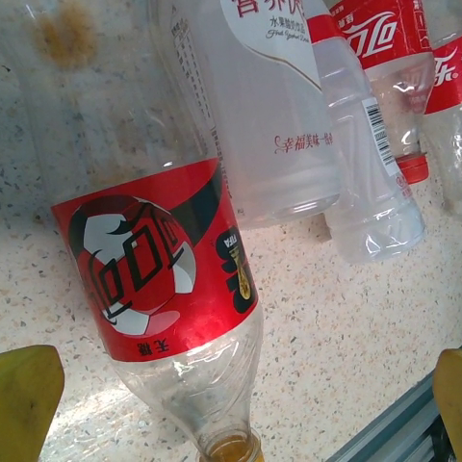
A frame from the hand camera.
Suppose the white-labelled bottle seen at <374, 221> gets packed so it sits right over the red football label seen at <155, 241>. In the photo, does the white-labelled bottle seen at <374, 221> move right or left?
Answer:
left
Would nudging the camera leftward bring the white-labelled bottle seen at <374, 221> closer to the middle of the view?
Answer:
no
Suppose both were swapped for identical balls at the same spots. Which ball would appear larger, the white-labelled bottle seen at <374, 221> or the red football label seen at <155, 241>?
Answer:
the red football label
